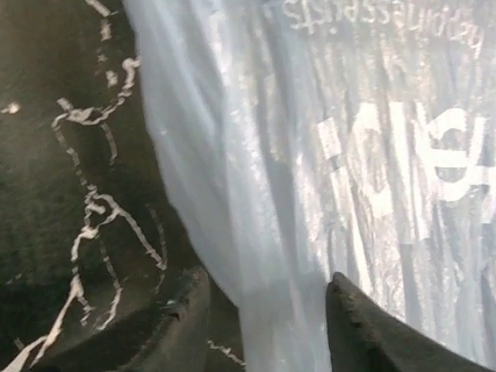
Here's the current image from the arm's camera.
Input: To get my fingers lined up with the trash bag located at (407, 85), which way and how far do I move sideways?
a. 6.0 cm left b. 6.0 cm right
Output: b
Input: Tell me the along-axis distance from the gripper's tips to the trash bag.
a. 20.7 cm b. 14.5 cm c. 29.5 cm d. 10.2 cm
Output: d
